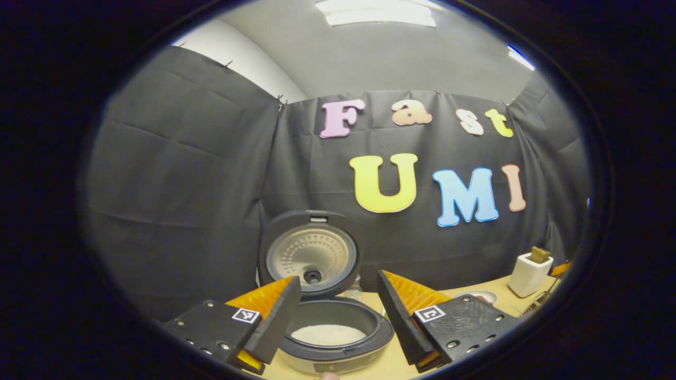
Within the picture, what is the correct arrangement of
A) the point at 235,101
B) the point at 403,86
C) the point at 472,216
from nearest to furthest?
1. the point at 472,216
2. the point at 235,101
3. the point at 403,86

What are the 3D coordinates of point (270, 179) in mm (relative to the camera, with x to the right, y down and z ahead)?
(-417, -90, 970)

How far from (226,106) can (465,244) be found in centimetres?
162.2

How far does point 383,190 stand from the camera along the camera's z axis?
84.3 cm

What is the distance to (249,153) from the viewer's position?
0.901 m

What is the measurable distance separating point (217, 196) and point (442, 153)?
119.8 cm

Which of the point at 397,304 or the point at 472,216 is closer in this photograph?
the point at 397,304

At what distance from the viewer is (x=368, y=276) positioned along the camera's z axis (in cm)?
76.2

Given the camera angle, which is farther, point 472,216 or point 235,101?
point 235,101

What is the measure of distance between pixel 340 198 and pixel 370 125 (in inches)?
21.72

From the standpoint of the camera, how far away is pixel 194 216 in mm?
533

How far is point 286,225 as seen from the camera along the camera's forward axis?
0.319 metres

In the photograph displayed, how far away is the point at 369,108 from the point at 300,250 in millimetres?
1092

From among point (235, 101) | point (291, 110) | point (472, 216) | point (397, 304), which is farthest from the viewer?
point (291, 110)

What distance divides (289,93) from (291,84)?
34.8cm

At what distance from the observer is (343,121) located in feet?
3.406

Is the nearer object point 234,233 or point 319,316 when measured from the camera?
point 319,316

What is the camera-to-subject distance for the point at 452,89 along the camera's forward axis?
1692 mm

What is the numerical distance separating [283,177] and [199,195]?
50.9cm

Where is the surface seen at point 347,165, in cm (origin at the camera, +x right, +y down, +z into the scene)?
(5.3, -16.5, 92.6)

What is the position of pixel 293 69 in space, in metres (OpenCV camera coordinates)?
(-0.757, -2.379, 2.070)

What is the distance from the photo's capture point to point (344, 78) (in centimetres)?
219.1

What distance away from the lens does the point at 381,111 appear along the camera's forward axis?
0.989 m
